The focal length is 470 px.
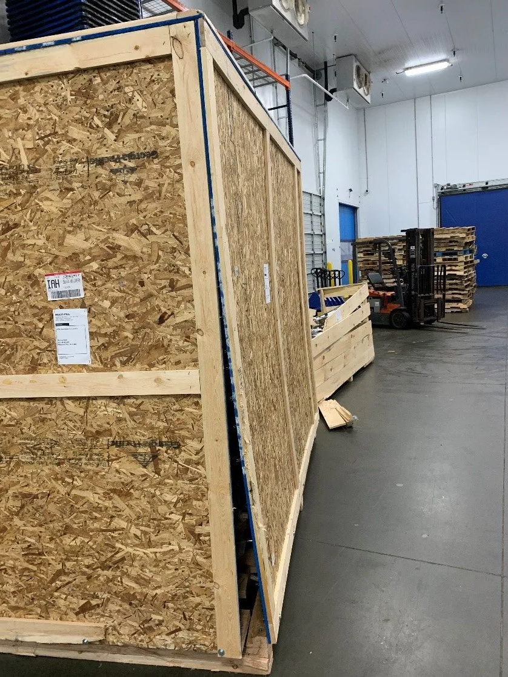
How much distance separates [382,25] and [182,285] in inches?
507

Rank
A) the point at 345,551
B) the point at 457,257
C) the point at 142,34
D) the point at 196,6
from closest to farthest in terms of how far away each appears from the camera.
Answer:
1. the point at 142,34
2. the point at 345,551
3. the point at 196,6
4. the point at 457,257

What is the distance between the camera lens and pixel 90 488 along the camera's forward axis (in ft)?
6.93

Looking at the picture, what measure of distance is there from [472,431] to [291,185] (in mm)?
2959

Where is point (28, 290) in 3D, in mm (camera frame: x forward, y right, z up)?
(2055, -985, 212)

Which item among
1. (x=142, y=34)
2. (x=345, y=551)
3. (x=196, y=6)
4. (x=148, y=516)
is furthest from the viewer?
(x=196, y=6)

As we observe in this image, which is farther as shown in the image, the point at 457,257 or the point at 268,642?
the point at 457,257

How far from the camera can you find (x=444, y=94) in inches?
671

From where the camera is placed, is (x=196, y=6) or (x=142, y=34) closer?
(x=142, y=34)

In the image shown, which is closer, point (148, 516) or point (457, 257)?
point (148, 516)

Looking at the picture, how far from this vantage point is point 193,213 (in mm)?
1820

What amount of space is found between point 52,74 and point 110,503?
1.82 metres

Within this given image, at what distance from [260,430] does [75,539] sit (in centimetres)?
99

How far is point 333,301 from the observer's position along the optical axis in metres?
8.42

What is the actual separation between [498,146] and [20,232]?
60.7 ft

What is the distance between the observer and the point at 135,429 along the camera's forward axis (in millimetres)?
2029

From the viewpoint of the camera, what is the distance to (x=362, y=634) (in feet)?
7.42

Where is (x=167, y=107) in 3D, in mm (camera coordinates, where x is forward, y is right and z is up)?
(1807, -332, 889)

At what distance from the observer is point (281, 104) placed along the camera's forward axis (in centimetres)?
1179

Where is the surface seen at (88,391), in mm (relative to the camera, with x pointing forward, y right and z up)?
(2035, -716, -231)

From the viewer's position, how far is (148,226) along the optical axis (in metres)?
1.91

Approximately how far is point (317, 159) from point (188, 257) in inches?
546

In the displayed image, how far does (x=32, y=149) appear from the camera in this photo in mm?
1961
